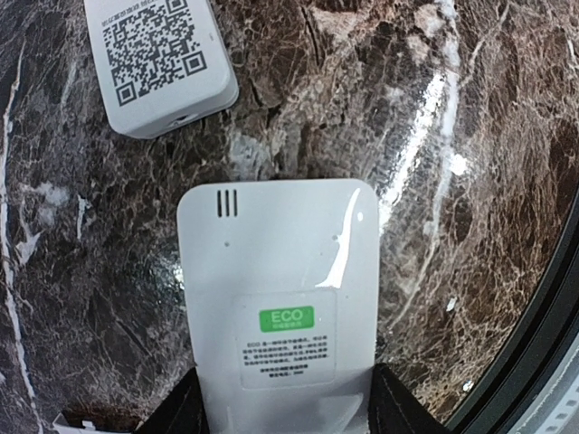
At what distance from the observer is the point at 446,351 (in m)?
0.10

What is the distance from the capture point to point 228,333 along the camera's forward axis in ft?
0.26

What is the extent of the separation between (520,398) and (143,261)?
0.19m

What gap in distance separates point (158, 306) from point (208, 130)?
0.06 metres

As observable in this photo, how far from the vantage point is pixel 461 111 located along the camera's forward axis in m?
0.09

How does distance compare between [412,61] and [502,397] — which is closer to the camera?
[412,61]

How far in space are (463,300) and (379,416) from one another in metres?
0.05

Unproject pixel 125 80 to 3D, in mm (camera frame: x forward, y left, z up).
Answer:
(69, 41, 36)

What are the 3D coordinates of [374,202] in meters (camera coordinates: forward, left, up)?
(0.080, -0.025, 0.004)

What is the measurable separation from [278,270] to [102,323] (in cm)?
7.7

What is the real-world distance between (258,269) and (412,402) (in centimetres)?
5.4

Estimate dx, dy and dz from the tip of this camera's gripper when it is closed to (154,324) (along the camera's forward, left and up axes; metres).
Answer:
(0.009, 0.049, 0.016)

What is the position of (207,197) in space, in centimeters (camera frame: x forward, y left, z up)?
(7.8, 1.9, 0.5)

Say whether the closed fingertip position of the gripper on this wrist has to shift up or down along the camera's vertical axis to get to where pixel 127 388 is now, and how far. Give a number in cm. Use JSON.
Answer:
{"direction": "down", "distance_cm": 1.8}

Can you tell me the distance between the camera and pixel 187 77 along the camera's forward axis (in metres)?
0.07

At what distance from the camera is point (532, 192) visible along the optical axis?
0.10 m

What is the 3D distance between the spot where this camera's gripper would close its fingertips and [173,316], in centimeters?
4.6

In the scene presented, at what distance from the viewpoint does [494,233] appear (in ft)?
0.32

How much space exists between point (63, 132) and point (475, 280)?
6.37 inches

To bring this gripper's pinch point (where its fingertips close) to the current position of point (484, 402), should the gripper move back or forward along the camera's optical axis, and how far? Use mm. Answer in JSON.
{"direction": "forward", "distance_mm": 19}

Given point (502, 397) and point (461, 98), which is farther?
point (502, 397)

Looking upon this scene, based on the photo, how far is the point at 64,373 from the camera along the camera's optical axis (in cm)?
10.7

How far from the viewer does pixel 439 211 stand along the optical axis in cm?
9.6

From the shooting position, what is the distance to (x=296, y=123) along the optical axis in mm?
91
